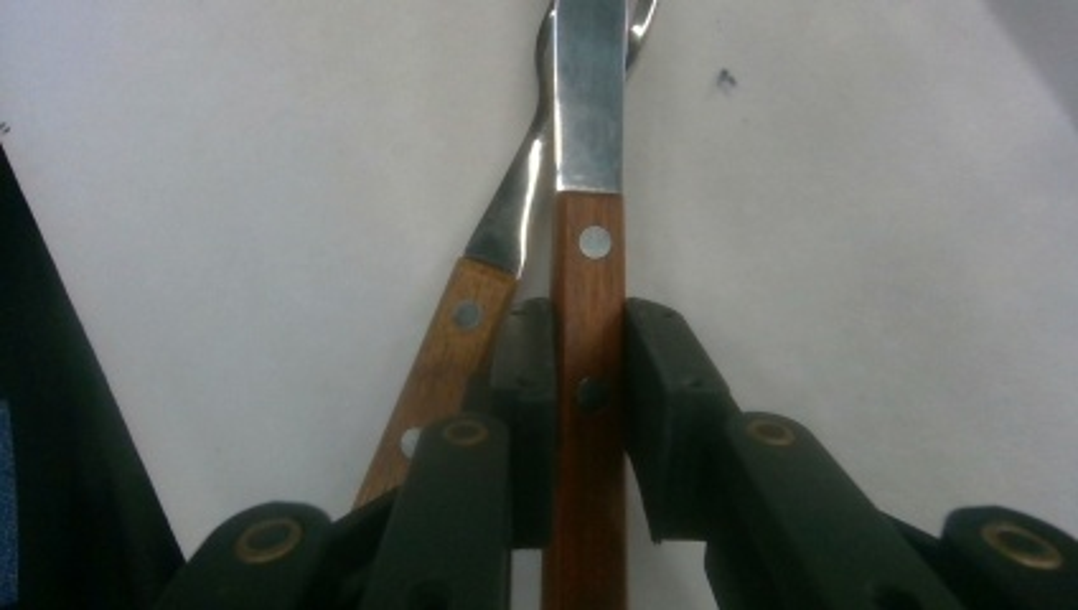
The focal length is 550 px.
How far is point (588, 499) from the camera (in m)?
0.083
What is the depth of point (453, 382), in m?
0.110
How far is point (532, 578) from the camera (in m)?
0.095
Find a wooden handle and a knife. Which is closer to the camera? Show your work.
Wooden handle: pixel (453, 349), depth ≈ 11.0 cm
Knife: pixel (586, 552), depth ≈ 8.2 cm
Comparison: 8.2 < 11.0
Closer to the camera: knife
